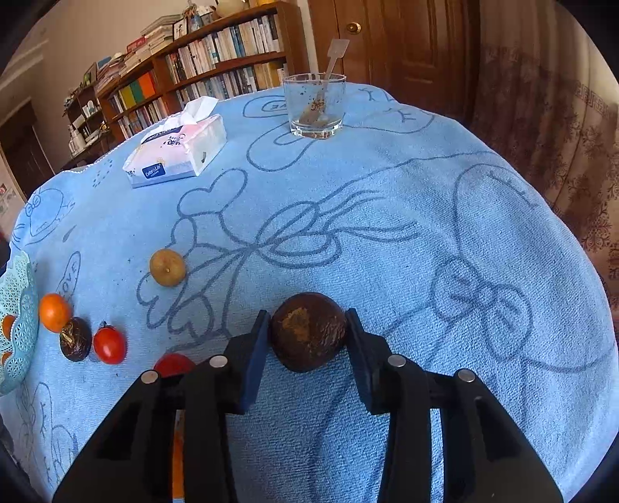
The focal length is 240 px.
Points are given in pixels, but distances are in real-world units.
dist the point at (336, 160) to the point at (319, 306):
16 cm
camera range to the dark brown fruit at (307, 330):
10 cm
